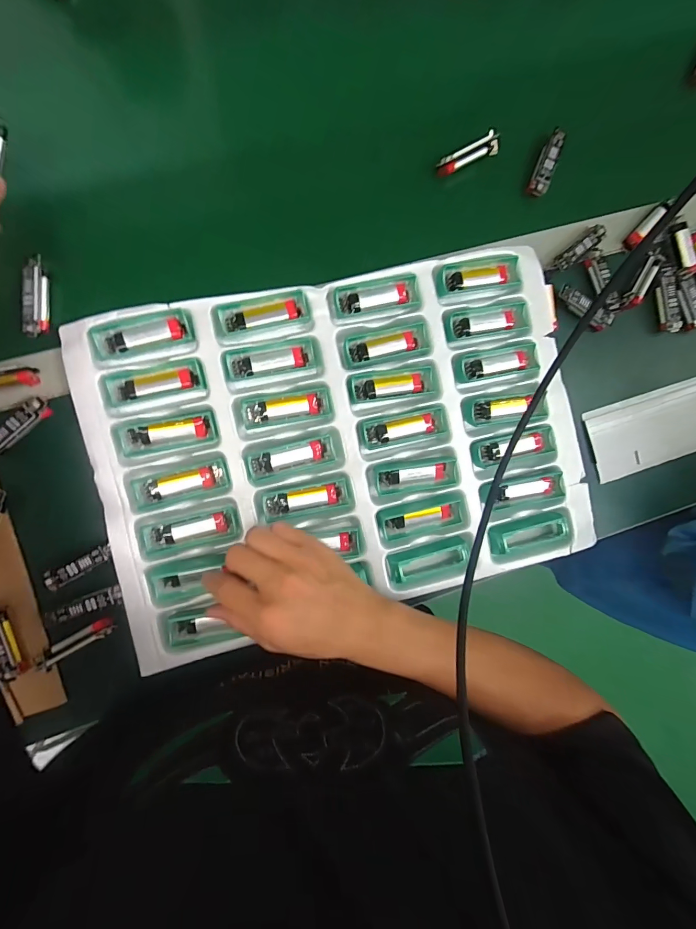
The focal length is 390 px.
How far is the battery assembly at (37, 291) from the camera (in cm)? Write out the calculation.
Edge pixels: (35, 255), (36, 337)
True size ≈ 7.2 cm
Size in the image = √((36 - 35)² + (337 - 255)²) = 82 px
Depth = focal length · true size / size in the image = 390 · 7.2 / 82 = 34.2 cm
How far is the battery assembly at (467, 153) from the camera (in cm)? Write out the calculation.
Edge pixels: (436, 175), (499, 138)
True size ≈ 7.5 cm
Size in the image = √((499 - 436)² + (175 - 138)²) = 73 px
Depth = focal length · true size / size in the image = 390 · 7.5 / 73 = 40.1 cm
